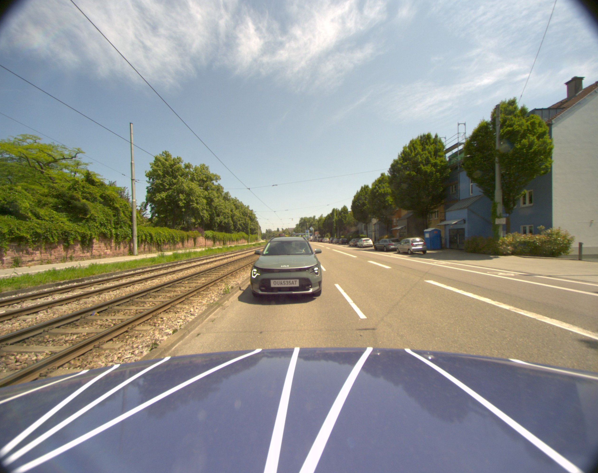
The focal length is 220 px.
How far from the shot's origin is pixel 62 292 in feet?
22.5

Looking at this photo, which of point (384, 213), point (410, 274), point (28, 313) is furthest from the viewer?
point (384, 213)

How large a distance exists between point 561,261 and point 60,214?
32627 mm

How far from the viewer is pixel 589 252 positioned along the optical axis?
1534 cm

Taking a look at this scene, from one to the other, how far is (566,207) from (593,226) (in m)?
2.38

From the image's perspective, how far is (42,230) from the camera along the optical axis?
11977mm

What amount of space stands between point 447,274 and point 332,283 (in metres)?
5.26

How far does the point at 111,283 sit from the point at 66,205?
10878 mm

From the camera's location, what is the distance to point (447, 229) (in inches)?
884

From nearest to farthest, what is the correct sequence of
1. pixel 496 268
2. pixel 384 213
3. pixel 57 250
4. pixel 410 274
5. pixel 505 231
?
pixel 410 274, pixel 496 268, pixel 57 250, pixel 505 231, pixel 384 213

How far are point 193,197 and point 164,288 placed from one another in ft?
97.3

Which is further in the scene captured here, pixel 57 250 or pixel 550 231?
pixel 550 231

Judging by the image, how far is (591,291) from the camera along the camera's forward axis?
6.38 meters

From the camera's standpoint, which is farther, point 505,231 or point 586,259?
point 505,231

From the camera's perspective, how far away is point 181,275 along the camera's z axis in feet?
34.6

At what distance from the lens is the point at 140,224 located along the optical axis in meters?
22.6

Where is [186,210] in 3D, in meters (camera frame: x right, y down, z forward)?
(-18.66, -4.20, 35.42)

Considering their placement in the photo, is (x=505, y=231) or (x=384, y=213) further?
(x=384, y=213)

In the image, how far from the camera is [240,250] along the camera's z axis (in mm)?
29794

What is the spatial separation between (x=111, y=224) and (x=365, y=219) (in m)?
41.3

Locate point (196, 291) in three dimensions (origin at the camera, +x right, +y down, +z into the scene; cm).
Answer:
(-354, 189, 735)

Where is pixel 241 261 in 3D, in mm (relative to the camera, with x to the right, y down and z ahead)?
(-4474, 1943, 16529)

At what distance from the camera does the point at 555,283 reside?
25.2 feet
